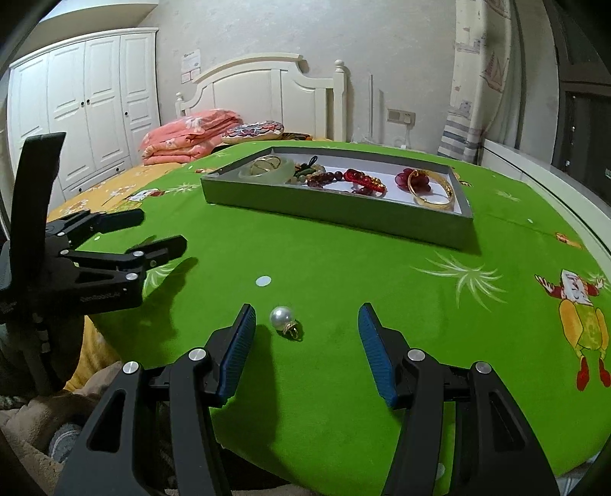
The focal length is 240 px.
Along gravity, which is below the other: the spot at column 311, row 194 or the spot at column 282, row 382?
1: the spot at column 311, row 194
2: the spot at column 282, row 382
2
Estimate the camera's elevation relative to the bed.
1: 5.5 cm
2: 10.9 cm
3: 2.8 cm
2
